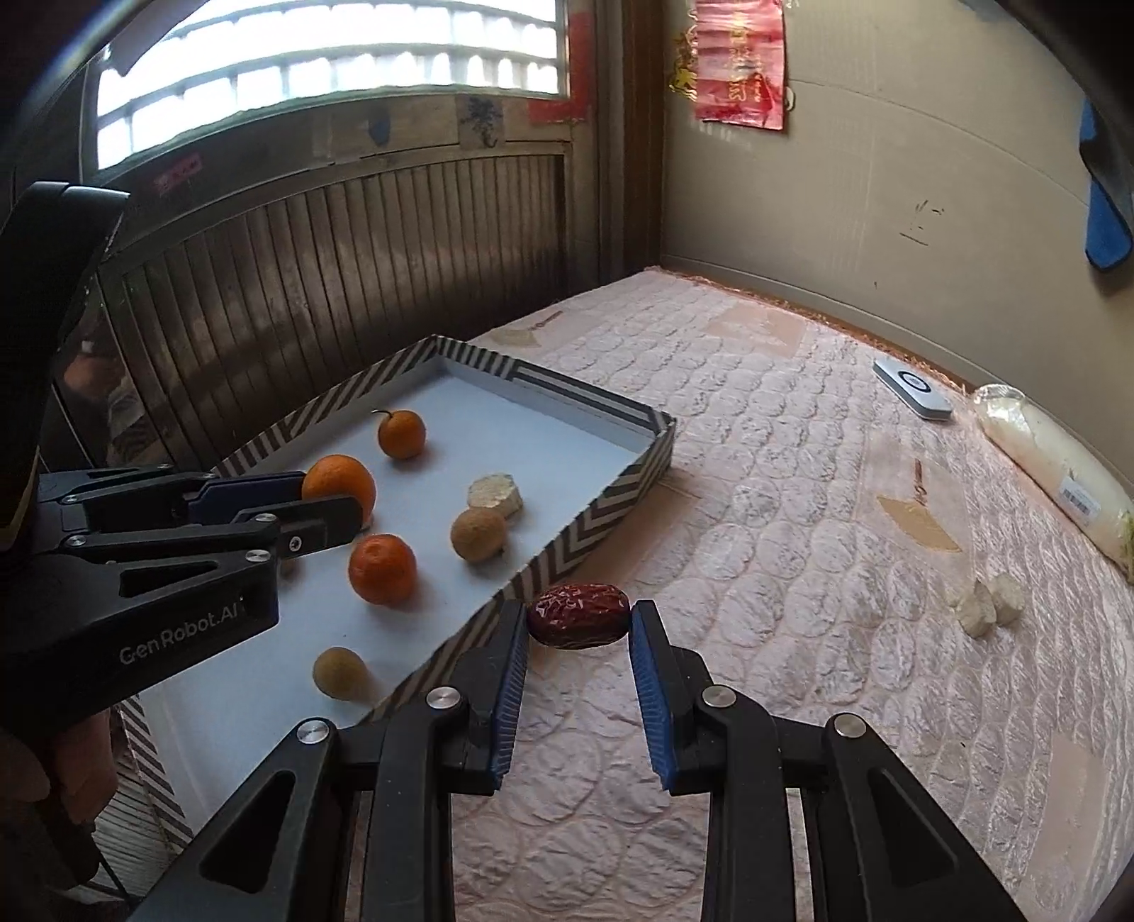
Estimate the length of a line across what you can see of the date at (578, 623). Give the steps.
Actual size ≈ 1.8 cm
Edges: (578, 584), (578, 648)
Size in pixels = 648 − 584 = 64 px
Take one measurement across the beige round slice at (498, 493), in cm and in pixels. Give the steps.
Actual size ≈ 2.9 cm
Edges: (471, 485), (521, 500)
Size in pixels = √((521 − 471)² + (500 − 485)²) = 52 px
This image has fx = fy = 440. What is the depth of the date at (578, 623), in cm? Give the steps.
Depth = focal length × actual size / size in pixels = 440 × 1.8 / 64 = 12.4 cm
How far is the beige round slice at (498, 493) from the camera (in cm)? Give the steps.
Depth = focal length × actual size / size in pixels = 440 × 2.9 / 52 = 24.5 cm
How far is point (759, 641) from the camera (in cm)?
18.3
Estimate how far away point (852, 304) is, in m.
0.58
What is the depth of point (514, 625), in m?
0.11
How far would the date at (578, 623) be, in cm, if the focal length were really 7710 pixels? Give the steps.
Depth = focal length × actual size / size in pixels = 7710 × 1.8 / 64 = 216.8 cm
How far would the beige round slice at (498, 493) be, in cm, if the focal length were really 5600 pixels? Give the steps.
Depth = focal length × actual size / size in pixels = 5600 × 2.9 / 52 = 312.3 cm
